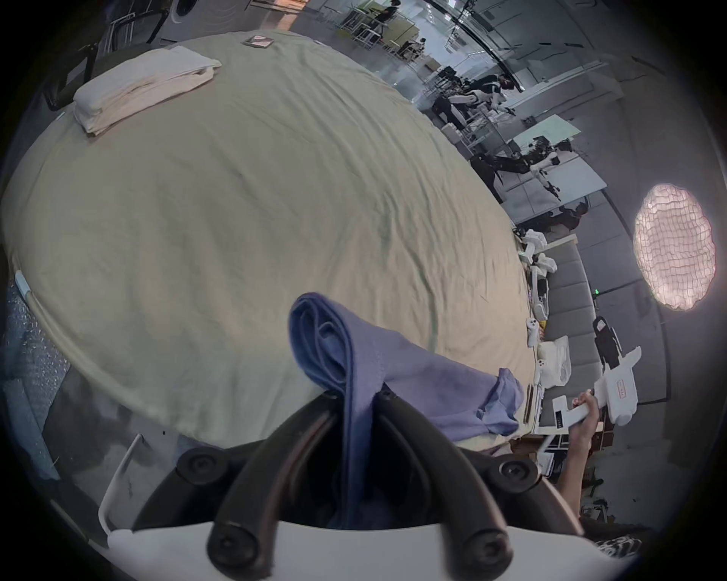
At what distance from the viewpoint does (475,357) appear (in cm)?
40.1

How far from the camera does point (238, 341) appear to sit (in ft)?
0.560

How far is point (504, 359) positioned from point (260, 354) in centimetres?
61.0

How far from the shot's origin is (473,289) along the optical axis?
1.501ft

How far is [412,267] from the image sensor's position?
13.28 inches

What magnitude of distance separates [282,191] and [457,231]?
41.6cm

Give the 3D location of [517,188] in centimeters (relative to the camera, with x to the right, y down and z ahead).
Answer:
(251.1, -168.4, 268.6)

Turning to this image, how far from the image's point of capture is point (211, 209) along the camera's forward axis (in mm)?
176

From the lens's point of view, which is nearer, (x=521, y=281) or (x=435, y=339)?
(x=435, y=339)

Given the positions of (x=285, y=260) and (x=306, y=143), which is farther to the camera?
(x=306, y=143)

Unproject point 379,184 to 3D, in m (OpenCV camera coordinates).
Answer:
(0.026, -0.186, 0.344)

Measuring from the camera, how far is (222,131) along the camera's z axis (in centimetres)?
19.2

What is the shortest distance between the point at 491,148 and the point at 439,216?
4.211 metres

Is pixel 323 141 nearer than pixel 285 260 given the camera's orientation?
No

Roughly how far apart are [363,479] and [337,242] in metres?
0.242

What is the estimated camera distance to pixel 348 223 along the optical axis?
0.921ft

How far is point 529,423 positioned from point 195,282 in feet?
3.741

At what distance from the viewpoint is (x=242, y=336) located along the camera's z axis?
17.4 centimetres

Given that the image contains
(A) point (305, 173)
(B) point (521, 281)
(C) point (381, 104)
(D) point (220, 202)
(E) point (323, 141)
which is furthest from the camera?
(B) point (521, 281)

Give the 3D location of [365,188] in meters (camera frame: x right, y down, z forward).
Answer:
(0.002, -0.164, 0.320)

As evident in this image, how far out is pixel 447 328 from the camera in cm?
35.8

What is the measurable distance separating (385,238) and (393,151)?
257 mm

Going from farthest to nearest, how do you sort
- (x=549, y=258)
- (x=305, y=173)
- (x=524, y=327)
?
(x=549, y=258) > (x=524, y=327) > (x=305, y=173)
